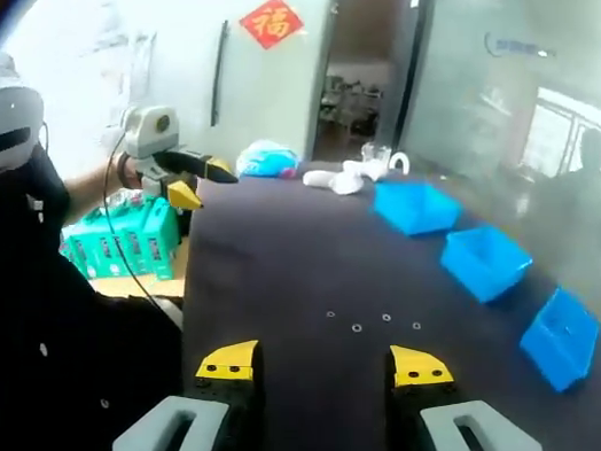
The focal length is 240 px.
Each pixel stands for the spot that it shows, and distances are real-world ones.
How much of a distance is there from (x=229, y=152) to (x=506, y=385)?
6.109 ft

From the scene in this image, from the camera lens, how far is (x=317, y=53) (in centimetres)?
139.6

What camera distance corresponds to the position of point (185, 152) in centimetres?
31.0

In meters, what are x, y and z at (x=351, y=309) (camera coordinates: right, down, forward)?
(0.056, 0.094, 0.257)

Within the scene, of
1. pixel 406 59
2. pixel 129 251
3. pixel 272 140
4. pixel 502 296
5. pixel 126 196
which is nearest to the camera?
pixel 502 296

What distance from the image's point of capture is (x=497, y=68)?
1.307 ft

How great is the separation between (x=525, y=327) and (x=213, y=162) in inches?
20.21

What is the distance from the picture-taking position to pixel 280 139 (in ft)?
5.622

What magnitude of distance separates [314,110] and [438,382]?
179.1 cm

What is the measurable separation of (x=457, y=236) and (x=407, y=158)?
0.531m

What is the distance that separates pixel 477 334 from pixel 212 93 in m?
1.787

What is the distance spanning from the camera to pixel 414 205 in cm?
51.7

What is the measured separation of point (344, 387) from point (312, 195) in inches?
15.50

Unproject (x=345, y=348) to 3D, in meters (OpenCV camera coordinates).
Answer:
(0.042, 0.119, 0.212)

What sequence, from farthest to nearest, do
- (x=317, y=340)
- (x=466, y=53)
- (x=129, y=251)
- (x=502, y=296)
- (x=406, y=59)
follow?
(x=129, y=251) → (x=406, y=59) → (x=466, y=53) → (x=502, y=296) → (x=317, y=340)

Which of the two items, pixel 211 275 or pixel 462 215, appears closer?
pixel 211 275

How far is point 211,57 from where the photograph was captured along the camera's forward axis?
129.6cm

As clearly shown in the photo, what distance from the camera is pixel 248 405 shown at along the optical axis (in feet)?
0.199

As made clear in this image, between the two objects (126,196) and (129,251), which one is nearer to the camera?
(129,251)

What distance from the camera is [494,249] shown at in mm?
358

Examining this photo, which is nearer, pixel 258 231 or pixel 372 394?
pixel 372 394

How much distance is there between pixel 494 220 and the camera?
1.683 feet

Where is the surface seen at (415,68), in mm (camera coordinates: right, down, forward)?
(403, -590, 686)
